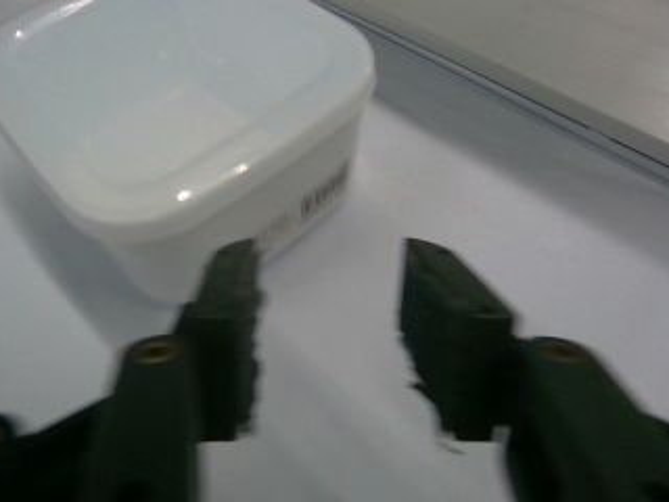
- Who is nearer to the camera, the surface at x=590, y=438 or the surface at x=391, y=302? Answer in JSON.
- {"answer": "surface at x=590, y=438"}
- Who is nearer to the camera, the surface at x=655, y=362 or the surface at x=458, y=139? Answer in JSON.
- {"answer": "surface at x=655, y=362"}
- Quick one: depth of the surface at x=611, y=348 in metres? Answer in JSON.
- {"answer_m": 0.169}
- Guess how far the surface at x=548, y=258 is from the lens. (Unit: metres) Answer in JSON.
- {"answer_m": 0.187}
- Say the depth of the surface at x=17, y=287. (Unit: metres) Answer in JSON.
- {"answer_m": 0.175}
